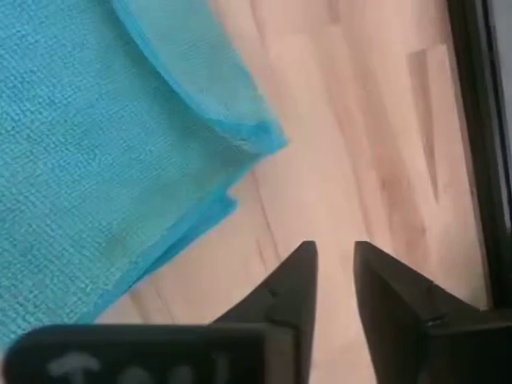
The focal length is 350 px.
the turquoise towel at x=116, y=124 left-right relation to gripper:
Left.
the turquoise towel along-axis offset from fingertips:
5 centimetres.
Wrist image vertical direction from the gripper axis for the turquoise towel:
Up.
